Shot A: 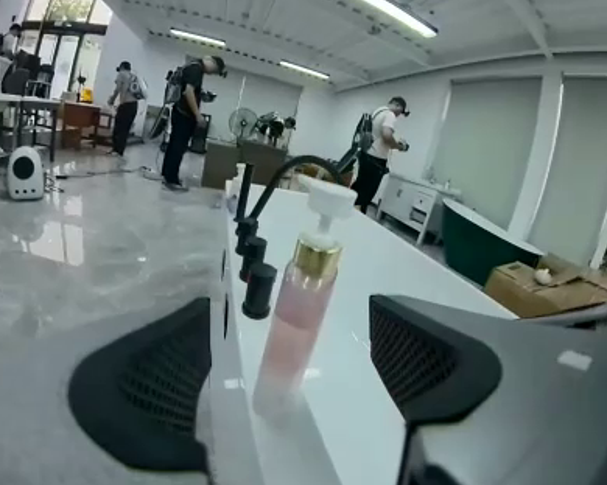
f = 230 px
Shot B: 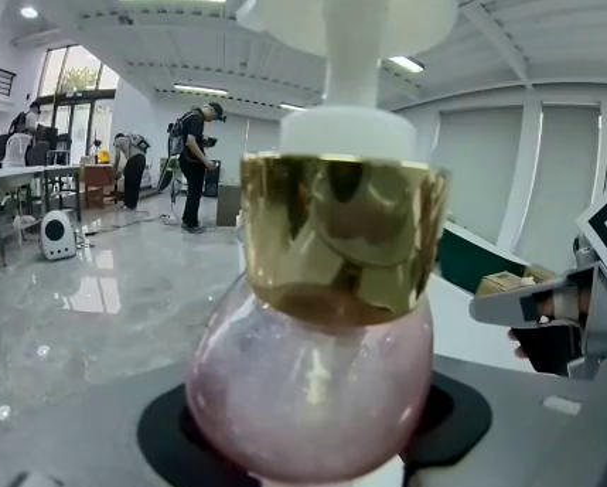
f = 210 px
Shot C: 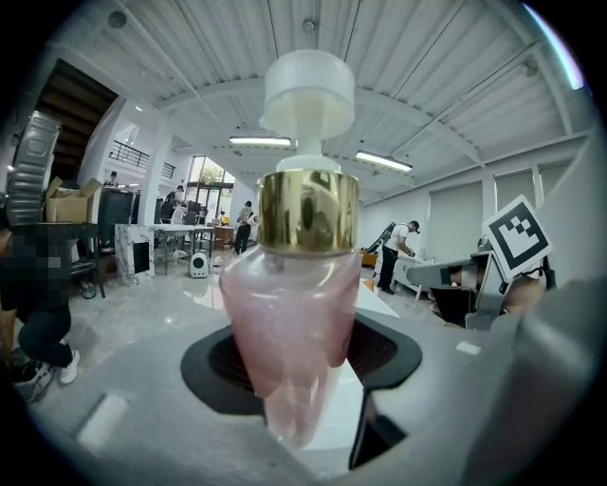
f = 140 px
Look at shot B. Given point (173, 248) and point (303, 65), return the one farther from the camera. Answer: point (303, 65)
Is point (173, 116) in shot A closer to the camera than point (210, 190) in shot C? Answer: yes
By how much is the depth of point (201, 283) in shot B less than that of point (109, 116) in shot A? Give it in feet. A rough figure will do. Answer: 5 feet
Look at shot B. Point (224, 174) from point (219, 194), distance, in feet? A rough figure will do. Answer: 13 feet
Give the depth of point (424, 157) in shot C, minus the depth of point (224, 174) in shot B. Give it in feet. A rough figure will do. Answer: -11 feet
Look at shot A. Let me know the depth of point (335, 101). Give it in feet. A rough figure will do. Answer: 19 feet
